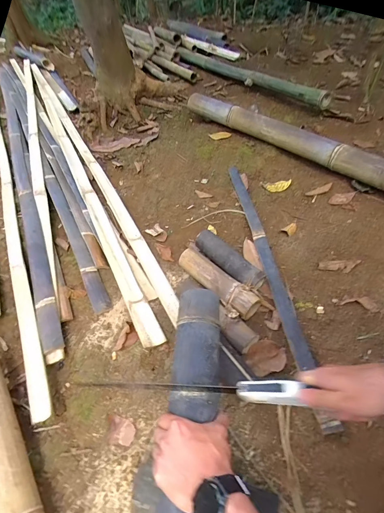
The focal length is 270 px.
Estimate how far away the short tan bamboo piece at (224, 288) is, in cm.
74.1
